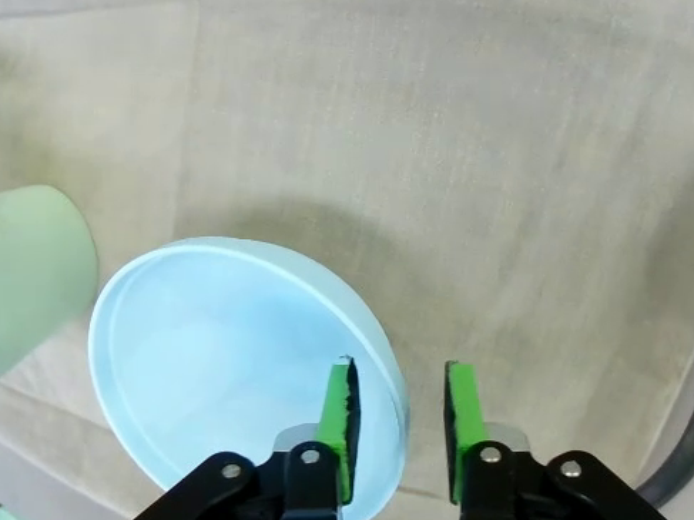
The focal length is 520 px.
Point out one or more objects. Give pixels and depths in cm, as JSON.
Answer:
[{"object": "mat", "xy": [502, 113], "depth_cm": 15.5}]

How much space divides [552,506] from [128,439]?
148 mm

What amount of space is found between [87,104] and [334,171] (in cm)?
11.3

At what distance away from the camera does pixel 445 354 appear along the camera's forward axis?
188 mm

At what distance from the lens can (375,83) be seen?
0.162 metres

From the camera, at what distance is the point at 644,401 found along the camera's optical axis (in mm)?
171

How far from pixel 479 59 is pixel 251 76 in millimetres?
78

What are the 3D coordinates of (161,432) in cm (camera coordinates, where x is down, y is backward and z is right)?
(6.4, -17.9, -7.0)

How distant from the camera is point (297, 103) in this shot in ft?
0.562

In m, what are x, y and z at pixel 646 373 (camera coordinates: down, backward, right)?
(0.044, -0.169, 0.111)

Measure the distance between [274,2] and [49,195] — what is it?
0.426 ft

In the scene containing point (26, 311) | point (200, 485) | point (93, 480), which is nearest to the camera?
point (200, 485)

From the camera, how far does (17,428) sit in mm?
267

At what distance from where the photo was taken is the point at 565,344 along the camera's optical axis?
0.176 m

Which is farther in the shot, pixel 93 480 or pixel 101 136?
pixel 93 480

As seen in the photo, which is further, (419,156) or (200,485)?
(419,156)

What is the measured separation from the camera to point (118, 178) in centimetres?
20.1

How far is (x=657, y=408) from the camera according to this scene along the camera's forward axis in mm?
170
